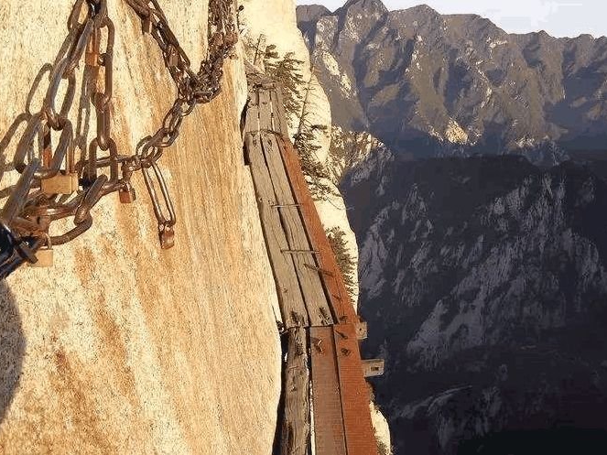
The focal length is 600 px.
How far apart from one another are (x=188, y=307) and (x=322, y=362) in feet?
12.1

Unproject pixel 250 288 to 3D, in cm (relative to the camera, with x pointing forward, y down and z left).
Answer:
(801, 82, 71)

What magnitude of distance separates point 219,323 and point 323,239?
14.9 ft

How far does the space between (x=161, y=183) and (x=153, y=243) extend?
0.45 metres

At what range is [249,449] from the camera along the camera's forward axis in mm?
6575

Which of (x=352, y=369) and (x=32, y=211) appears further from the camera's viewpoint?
(x=352, y=369)

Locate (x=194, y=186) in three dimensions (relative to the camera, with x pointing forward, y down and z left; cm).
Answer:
(608, -42, 111)

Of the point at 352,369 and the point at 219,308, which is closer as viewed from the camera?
the point at 219,308

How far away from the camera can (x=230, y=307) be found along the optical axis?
6854mm

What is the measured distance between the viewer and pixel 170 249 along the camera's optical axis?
4883 millimetres

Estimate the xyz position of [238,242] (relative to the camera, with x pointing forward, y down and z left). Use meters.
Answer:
(7.99, 0.20, 0.87)

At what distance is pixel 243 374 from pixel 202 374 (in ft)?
5.50

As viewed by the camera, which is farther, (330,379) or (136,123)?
(330,379)

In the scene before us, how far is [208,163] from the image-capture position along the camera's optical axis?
693 cm

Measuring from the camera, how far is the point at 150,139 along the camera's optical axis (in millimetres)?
4587

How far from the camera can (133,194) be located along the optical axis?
4064mm

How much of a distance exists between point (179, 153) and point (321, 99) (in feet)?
91.9

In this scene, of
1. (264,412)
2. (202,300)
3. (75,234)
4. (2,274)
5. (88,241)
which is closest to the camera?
(2,274)

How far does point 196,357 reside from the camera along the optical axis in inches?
202

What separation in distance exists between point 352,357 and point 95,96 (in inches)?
223

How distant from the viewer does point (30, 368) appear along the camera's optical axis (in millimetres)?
3152

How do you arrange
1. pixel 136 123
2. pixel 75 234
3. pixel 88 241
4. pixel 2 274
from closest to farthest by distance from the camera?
pixel 2 274 → pixel 75 234 → pixel 88 241 → pixel 136 123

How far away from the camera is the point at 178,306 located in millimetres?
4844
